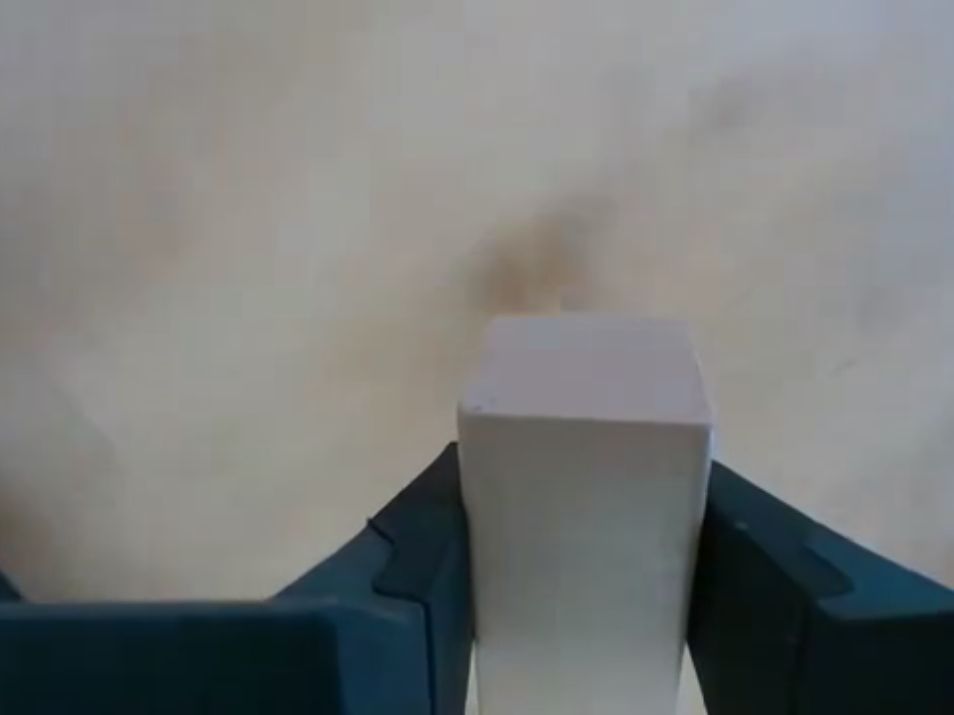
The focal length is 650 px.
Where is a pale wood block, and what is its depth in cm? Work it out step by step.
Location: (583, 414)
Opposite edges: (468, 515), (700, 515)
Size in pixels = 700 − 468 = 232 px
Real size ≈ 2.9 cm
Distance = focal length × real size / size in pixels = 650 × 2.9 / 232 = 8.1 cm
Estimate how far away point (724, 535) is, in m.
0.076
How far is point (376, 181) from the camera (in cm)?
20.0
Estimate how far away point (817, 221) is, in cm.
22.3
